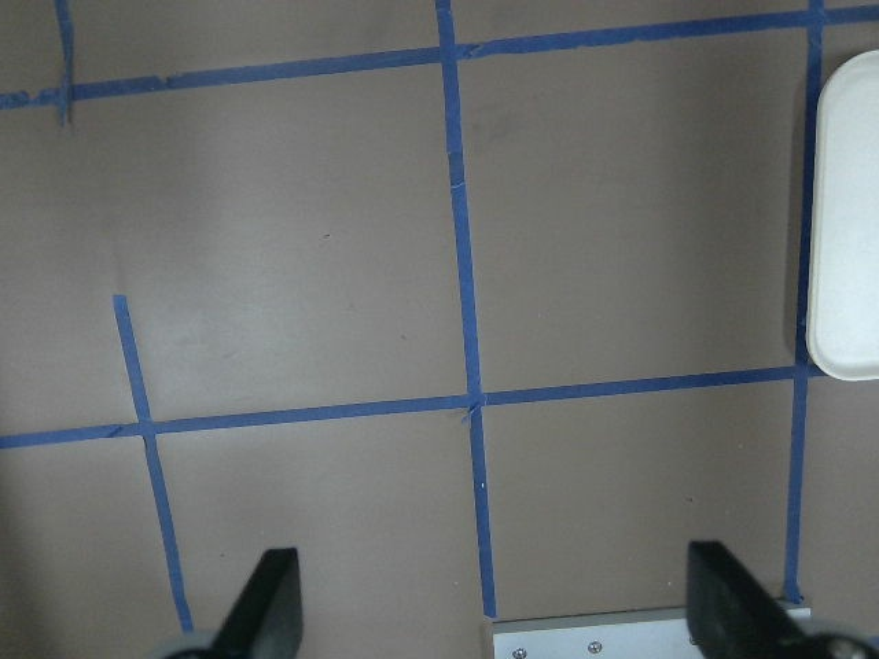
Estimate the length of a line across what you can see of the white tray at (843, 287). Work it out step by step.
Real size ≈ 21.4 cm
Edge pixels: (843, 66), (843, 378)
Size in the image = 378 − 66 = 312 px
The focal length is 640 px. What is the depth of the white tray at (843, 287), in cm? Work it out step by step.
Depth = focal length × real size ÷ size in the image = 640 × 21.4 ÷ 312 = 43.9 cm
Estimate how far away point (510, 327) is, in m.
0.458
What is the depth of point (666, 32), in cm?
41.2
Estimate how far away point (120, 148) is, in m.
0.429
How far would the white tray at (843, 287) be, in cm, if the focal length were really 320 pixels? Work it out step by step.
Depth = focal length × real size ÷ size in the image = 320 × 21.4 ÷ 312 = 21.9 cm
